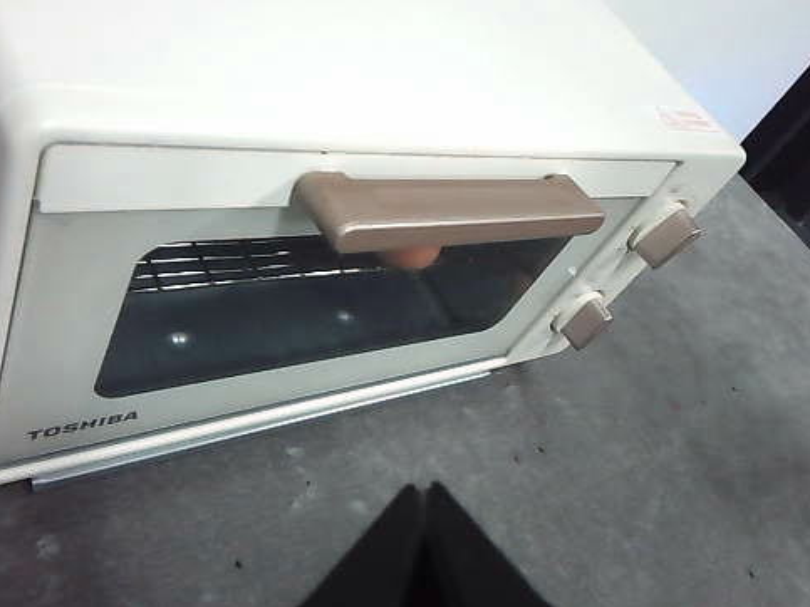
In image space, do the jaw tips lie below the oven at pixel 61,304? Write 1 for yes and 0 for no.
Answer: 1
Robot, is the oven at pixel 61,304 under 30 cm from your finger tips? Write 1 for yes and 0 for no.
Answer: 1
